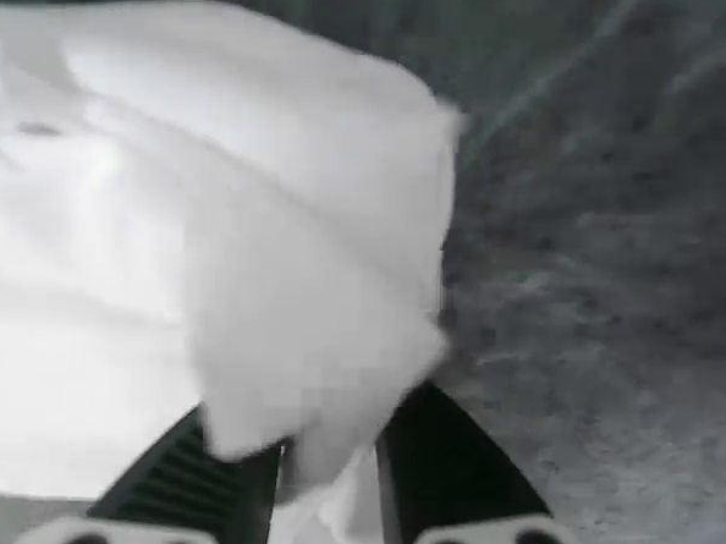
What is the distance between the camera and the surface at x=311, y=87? Its depth is about 9.4 cm.
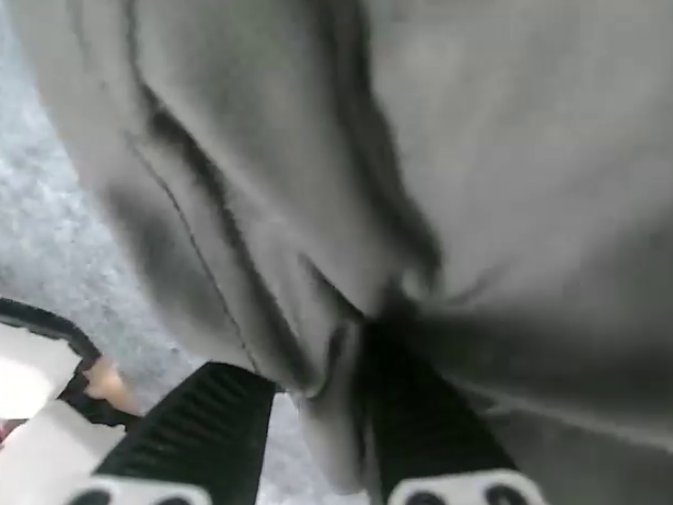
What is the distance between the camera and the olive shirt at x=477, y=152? Its depth is about 8.7 cm.
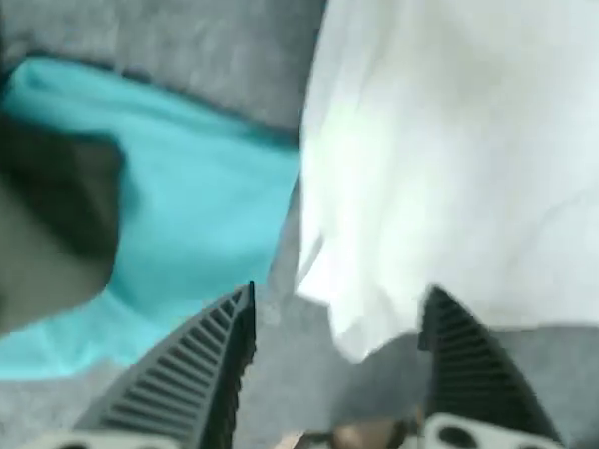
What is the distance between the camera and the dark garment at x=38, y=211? Its depth is about 14.9 cm.
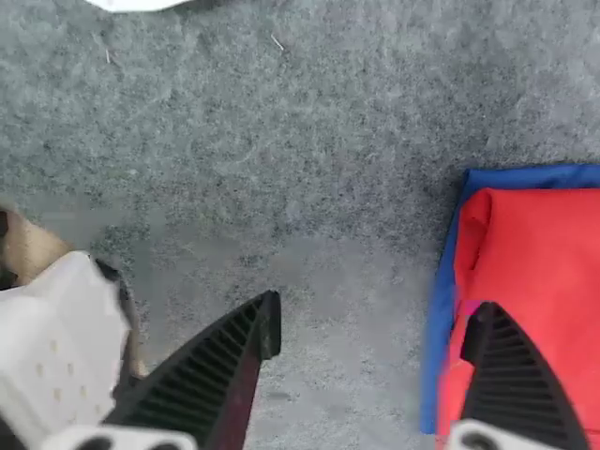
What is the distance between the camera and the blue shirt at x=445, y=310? Its depth is about 23.7 cm.
